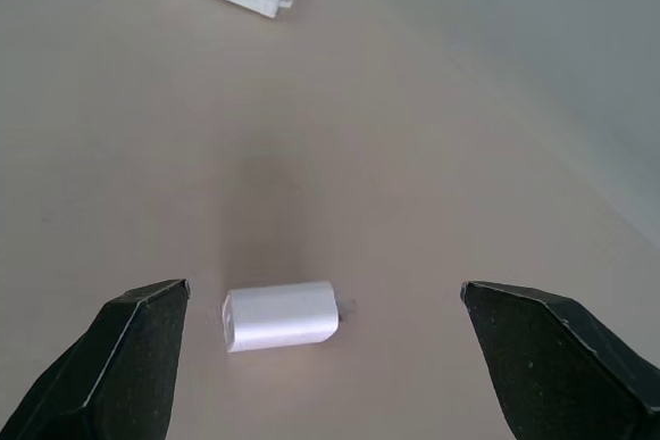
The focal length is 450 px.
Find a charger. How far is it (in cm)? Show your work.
Position in the image: (281, 314)
Opposite edges: (278, 285), (284, 345)
Size in pixels = √((284 − 278)² + (345 − 285)²) = 60 px
Real size ≈ 2.7 cm
Distance = focal length × real size / size in pixels = 450 × 2.7 / 60 = 20.2 cm
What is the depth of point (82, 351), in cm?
6.5
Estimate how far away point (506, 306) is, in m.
0.086
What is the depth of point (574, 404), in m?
0.067
